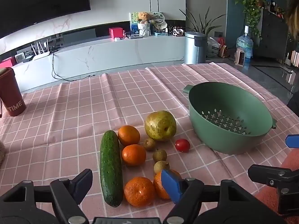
From the red cup marked TIME at (8, 92), how far is the metal bin at (195, 47) in inches? Just the number.
=> 63.2
Does the cucumber at (111, 168) measure wider than 2 inches across? Return a boolean.
=> False
dist the pink checked tablecloth at (72, 117) to the cucumber at (111, 168) in inches? Just the number.
=> 9.0
Let me know the depth of the cucumber at (111, 168). In inches, please. Just the number.
=> 10.0
